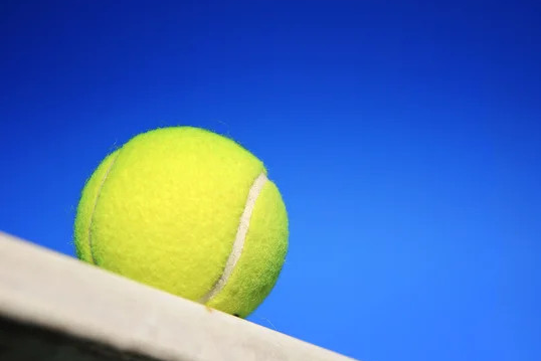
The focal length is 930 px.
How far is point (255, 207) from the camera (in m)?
0.30
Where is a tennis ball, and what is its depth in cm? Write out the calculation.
Pixel: (186, 217)
Edges: (85, 183), (285, 253)
Apparent span = √((285 − 85)² + (253 − 183)²) = 212 px
Actual span ≈ 6.6 cm
Distance from the camera = focal length × actual span / apparent span = 930 × 6.6 / 212 = 29.0 cm
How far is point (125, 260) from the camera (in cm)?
28.5
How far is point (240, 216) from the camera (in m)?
0.30
